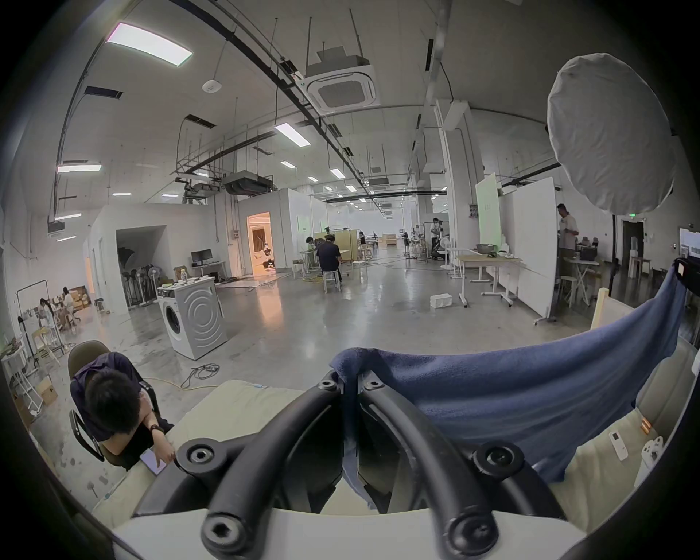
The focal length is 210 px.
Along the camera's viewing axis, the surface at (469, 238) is 4.86 m out.
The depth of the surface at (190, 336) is 1.74 m.
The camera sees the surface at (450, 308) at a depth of 2.84 m.
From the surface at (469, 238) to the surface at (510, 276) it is 2.28 m.
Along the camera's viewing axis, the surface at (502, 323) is 2.10 m out.
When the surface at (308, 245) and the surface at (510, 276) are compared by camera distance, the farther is the surface at (308, 245).
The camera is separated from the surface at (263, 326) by 2.83 m.
